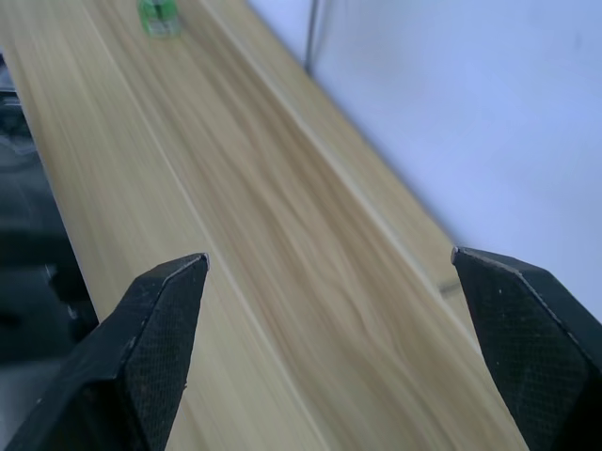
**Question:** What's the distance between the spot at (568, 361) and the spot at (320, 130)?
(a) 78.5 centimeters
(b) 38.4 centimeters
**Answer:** b

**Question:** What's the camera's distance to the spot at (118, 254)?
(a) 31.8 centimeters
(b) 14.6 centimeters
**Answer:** a

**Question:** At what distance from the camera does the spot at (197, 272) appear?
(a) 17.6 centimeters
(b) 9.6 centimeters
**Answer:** b

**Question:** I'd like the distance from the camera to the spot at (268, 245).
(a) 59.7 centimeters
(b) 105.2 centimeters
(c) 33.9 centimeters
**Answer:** c

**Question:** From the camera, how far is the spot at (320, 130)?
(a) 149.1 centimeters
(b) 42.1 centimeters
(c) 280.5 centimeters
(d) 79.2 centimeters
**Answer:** b

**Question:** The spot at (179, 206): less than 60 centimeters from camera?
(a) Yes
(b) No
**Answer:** a

